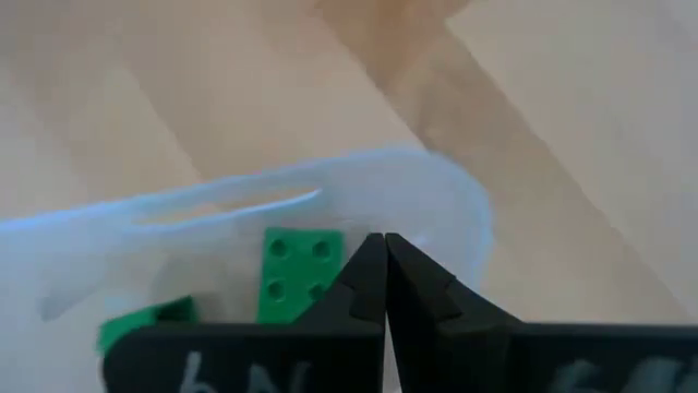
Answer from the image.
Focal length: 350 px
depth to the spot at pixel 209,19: 17 cm
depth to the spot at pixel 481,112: 17 cm
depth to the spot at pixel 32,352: 15 cm
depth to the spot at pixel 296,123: 16 cm
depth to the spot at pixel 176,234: 16 cm
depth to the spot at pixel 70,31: 18 cm
